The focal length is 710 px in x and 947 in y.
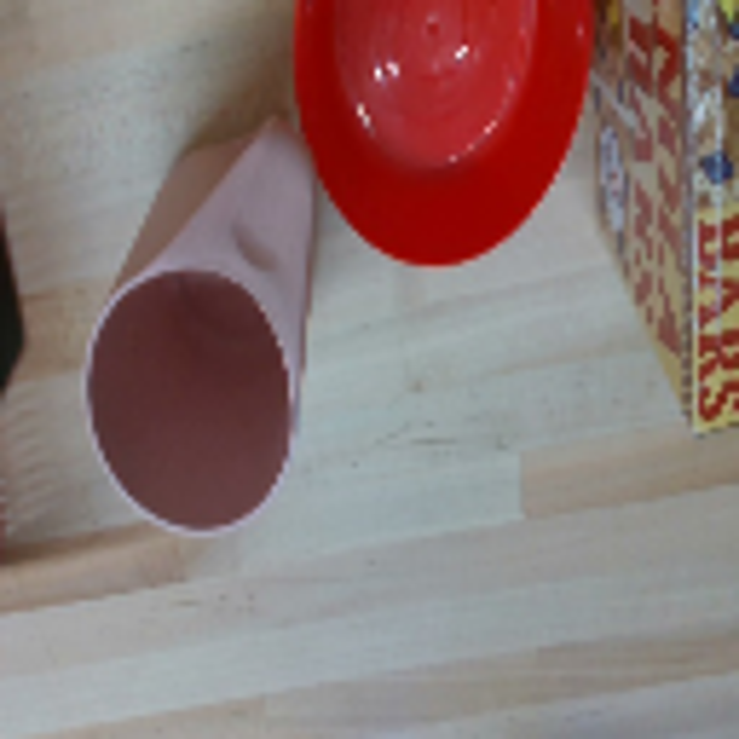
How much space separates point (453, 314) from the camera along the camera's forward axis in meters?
0.358

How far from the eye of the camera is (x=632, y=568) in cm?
41.1

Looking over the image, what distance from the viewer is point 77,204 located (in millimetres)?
340

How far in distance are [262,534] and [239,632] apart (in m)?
0.056

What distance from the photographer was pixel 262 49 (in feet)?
1.039

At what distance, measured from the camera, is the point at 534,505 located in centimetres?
39.7

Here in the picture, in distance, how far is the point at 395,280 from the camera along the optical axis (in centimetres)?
35.2

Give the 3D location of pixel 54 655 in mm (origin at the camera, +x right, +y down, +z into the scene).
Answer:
(-188, 129, 429)

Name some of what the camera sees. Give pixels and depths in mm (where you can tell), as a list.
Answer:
- mug (199, 378)
- low red bowl (441, 118): 316 mm

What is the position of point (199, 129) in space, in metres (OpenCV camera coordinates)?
(-0.078, -0.081, 0.328)

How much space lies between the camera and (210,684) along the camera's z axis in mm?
441

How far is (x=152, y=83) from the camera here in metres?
0.321

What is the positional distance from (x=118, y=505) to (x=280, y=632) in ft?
0.360

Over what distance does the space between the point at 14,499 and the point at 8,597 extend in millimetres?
52

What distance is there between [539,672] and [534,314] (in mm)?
180
